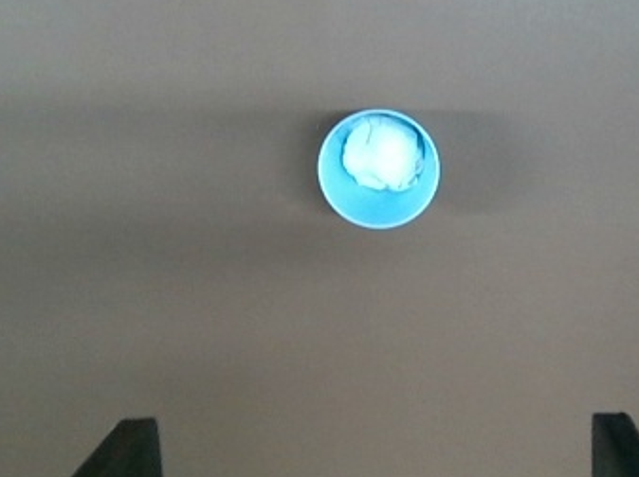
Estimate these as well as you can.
Input: How far must you still advance to be level with the pale blue cup at pixel <378, 211>, in m?
Output: 0.349 meters
Input: What side-to-side motion aligns the claw with the pale blue cup at pixel <378, 211>, in m?
Output: left by 0.020 meters
